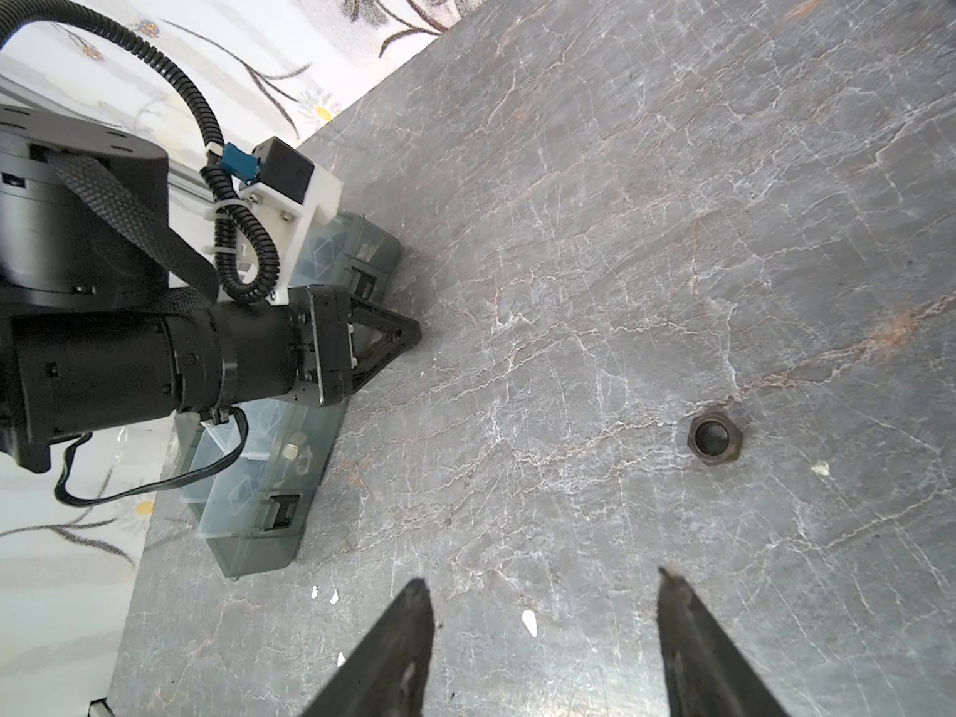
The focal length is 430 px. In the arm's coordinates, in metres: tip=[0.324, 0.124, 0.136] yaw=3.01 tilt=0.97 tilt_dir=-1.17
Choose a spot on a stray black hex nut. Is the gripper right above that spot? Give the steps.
Stray black hex nut: at (716, 437)
Spot straight below the gripper: (703, 557)
Offset right in the picture ≈ 0.013 m
Offset up in the picture ≈ 0.049 m
Picture right, in the arm's axes = (cos(yaw), sin(yaw)) = (cos(3.01), sin(3.01)) = (-0.991, 0.131)
Picture up, in the arm's axes = (-sin(yaw), cos(yaw)) = (-0.131, -0.991)
Move = offset right × picture right + offset up × picture up = 0.013 × (-0.991, 0.131) + 0.049 × (-0.131, -0.991) = (-0.019, -0.047) m
Goal = tip + move = (0.324, 0.124) + (-0.019, -0.047) = (0.305, 0.077) m
Length of the move = √((-0.019)² + (-0.047)²) = 0.051 m
Lined up (within 0.02 m)? 0.051 ≥ 0.02, so no
